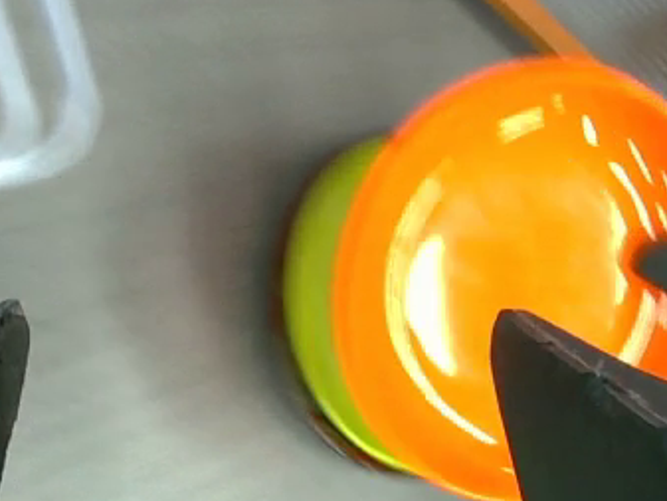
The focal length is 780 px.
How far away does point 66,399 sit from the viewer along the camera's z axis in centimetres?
28.3

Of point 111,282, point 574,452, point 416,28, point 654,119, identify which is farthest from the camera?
point 416,28

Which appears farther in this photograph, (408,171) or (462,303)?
(462,303)

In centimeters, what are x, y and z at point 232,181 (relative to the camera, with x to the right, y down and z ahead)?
(-4.4, -3.0, 33.5)

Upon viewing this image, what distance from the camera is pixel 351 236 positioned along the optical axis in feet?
0.78

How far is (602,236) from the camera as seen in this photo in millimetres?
283

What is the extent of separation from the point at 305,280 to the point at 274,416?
0.07 m

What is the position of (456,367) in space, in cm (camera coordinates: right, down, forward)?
(4.2, 4.0, 27.2)

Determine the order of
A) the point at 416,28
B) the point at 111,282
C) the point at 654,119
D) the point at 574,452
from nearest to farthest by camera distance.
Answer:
the point at 574,452 → the point at 654,119 → the point at 111,282 → the point at 416,28

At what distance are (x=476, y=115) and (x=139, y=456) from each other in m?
0.18

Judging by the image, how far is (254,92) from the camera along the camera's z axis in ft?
1.14

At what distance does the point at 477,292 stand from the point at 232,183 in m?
0.12

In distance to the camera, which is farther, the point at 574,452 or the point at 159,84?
the point at 159,84

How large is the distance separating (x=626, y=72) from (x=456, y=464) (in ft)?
1.11

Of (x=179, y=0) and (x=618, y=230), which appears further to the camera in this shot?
(x=179, y=0)

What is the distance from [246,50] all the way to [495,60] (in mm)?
165

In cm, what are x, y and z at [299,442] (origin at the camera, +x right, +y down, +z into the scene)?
(-1.5, 8.4, 34.1)

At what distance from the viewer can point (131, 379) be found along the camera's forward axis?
0.30 meters

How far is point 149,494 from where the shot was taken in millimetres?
298

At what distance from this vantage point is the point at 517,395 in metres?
0.14

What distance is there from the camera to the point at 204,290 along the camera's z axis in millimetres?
321

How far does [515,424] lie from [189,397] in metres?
0.20

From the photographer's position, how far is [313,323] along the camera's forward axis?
308mm
